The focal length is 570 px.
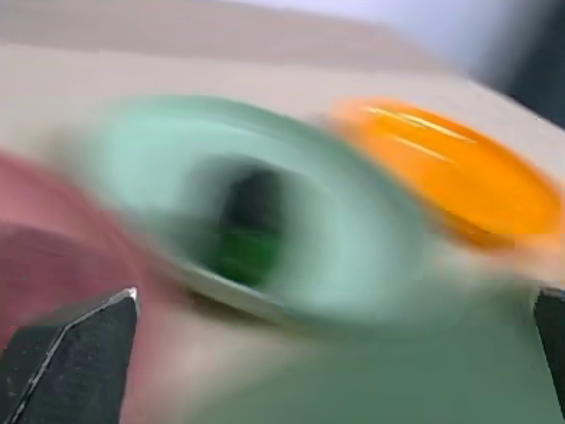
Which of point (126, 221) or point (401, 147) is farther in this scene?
point (401, 147)

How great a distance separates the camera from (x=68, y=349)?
71 mm

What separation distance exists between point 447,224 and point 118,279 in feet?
0.775

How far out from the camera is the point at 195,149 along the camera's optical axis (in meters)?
0.347

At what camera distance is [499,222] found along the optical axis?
0.427m

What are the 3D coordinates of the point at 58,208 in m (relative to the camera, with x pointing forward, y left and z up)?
(0.245, 0.096, 0.001)

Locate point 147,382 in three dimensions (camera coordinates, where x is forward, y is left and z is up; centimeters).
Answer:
(19.5, 4.7, -6.0)

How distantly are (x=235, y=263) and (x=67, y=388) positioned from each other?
0.168 m

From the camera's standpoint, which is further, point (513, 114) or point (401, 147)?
point (513, 114)

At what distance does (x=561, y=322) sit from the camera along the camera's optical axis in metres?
0.091

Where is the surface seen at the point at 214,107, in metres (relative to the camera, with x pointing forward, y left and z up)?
(0.371, 0.044, 0.066)

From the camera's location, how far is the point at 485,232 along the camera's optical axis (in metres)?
0.380

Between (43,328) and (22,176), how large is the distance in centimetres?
19.7

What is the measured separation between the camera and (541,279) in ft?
1.230

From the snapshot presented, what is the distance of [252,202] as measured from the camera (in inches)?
9.37

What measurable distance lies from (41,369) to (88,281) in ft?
0.516

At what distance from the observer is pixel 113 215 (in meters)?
0.244

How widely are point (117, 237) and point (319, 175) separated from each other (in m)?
0.174

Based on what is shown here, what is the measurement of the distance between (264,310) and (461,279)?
0.148 meters

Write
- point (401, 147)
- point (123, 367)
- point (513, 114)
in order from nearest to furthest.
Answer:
1. point (123, 367)
2. point (401, 147)
3. point (513, 114)

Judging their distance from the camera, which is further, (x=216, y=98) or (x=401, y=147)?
(x=401, y=147)

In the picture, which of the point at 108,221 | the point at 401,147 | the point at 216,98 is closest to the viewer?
the point at 108,221

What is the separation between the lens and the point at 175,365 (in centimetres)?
20.6
